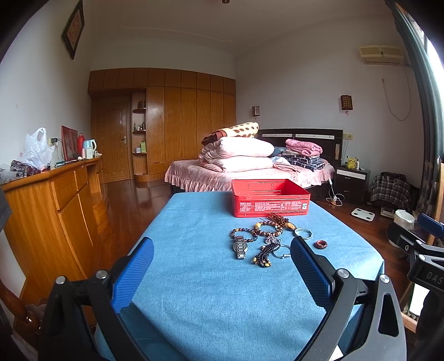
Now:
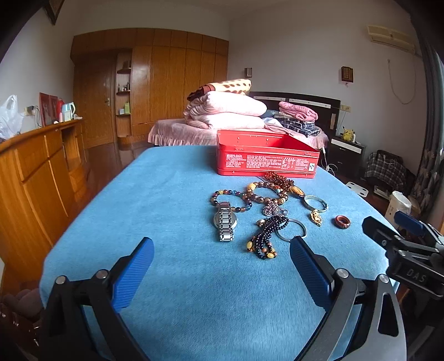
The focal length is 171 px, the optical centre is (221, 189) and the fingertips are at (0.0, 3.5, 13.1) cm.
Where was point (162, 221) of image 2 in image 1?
[200, 248]
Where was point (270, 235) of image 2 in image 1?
[268, 254]
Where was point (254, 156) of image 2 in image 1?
[259, 203]
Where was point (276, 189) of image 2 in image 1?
[274, 226]
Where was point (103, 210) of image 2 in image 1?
[156, 242]
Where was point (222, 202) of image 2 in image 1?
[238, 236]
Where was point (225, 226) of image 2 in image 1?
[240, 250]
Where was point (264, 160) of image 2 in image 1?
[267, 204]
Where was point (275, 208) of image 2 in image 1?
[273, 238]
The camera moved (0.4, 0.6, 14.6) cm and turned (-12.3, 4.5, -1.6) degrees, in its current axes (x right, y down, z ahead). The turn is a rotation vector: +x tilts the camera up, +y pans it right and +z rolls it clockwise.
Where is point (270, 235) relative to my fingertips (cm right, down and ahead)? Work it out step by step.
Match in image 1: (268, 254)
Lens distortion: too large to triangulate
Depth by eye: about 20.7 cm
Right of the camera: about 6.2 cm
Down from the camera: about 5.9 cm
Offset = (right, down, depth) - fingertips = (6.2, 5.9, 20.7) - (0.0, 3.5, 13.1) = (6.2, 2.4, 7.6) cm
Would the fingertips close on that exact spot? no
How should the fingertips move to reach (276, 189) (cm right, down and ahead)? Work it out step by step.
Match in image 1: (274, 226)
Lens distortion: too large to triangulate
Depth by eye: about 28.8 cm
Right of the camera: about 9.5 cm
Down from the camera: about 0.1 cm
Offset = (right, down, depth) - fingertips = (9.5, 0.1, 28.8) - (0.0, 3.5, 13.1) = (9.5, -3.4, 15.7) cm
Would the fingertips close on that exact spot? no
